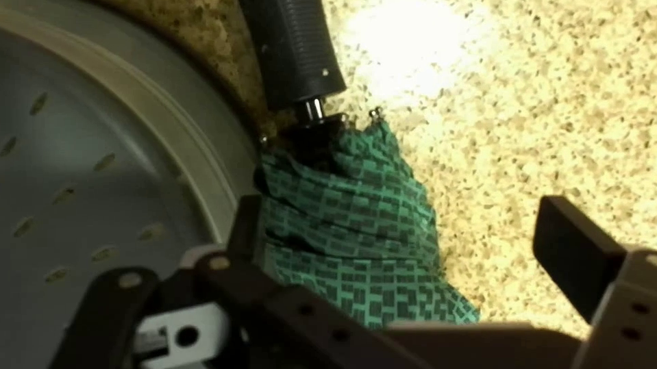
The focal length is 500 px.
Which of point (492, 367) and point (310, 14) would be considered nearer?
point (492, 367)

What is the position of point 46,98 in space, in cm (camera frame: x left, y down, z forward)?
(8.0, -2.5, 13.9)

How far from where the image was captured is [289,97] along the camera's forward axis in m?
0.190

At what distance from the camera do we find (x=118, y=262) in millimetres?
146

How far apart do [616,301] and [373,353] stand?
0.165 feet

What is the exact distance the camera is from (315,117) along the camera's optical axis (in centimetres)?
19.5

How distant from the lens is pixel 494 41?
235 millimetres

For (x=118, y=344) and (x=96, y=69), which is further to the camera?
(x=96, y=69)

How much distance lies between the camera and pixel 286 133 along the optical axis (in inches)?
7.99

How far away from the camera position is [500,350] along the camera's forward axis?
0.305 feet

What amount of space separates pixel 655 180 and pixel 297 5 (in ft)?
0.636

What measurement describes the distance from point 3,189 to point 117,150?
3.3 cm

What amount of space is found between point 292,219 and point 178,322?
0.084 meters

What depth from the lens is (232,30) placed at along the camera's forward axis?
0.729 feet

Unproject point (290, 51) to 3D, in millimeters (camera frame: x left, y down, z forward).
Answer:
(14, -50, 186)

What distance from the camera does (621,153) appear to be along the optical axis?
0.247 metres

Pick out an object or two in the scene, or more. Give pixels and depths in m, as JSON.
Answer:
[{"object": "green canopy", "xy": [357, 228], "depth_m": 0.188}, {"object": "speckled counter", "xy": [588, 91], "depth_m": 0.242}, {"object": "grey disc", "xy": [38, 187], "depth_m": 0.141}]

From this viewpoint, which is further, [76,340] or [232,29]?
[232,29]
